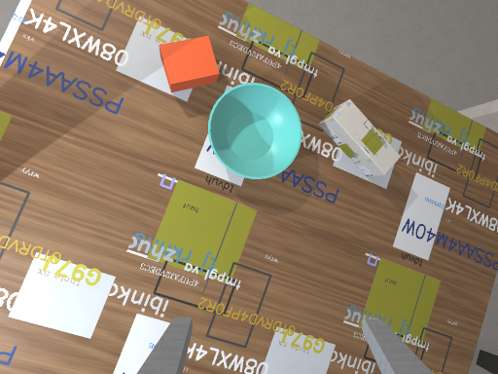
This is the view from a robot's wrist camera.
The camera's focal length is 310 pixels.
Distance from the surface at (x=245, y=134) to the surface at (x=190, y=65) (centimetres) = 12.0
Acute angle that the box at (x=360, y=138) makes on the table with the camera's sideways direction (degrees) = 44
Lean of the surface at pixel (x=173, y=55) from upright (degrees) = 90
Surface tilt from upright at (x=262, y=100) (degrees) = 40
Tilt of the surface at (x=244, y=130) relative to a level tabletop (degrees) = 0
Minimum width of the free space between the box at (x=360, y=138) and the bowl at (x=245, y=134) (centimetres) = 4.6
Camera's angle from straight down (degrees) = 13
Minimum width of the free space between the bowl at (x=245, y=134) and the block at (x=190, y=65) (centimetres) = 2.6
